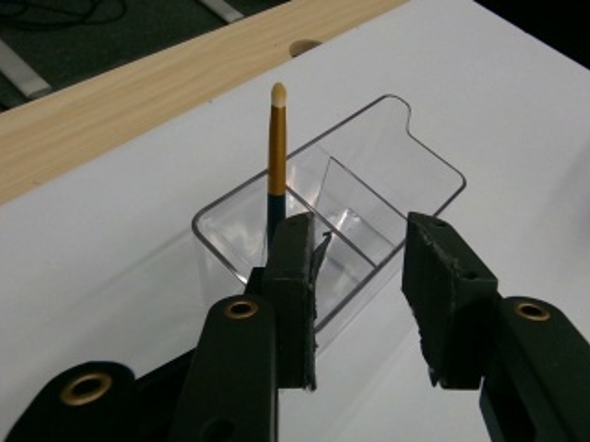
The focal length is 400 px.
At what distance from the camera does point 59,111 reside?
0.332 metres

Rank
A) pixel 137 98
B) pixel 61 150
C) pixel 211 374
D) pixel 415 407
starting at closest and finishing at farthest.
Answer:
pixel 211 374 < pixel 415 407 < pixel 61 150 < pixel 137 98

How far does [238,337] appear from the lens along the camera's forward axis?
2.54 inches

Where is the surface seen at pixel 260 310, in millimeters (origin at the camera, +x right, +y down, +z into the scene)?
(-6, 16, 71)

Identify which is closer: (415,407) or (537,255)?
(415,407)

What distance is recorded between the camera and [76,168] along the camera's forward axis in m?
0.277

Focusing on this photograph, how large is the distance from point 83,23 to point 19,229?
4.873 ft

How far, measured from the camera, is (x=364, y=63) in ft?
1.283

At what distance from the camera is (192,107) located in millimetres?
355

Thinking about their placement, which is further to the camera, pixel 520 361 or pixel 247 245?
pixel 247 245

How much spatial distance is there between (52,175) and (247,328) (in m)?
0.288

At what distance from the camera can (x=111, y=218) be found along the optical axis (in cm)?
26.0

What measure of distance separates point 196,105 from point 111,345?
0.217m

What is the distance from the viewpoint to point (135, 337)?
221 millimetres

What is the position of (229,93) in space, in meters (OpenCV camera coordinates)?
(-0.054, -0.107, 0.340)

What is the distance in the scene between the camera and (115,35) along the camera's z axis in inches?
56.08

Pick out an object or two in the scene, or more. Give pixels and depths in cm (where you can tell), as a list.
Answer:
- thin brush [275,150]: 15.6 cm
- clear organiser [397,166]

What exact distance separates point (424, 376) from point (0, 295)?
239mm
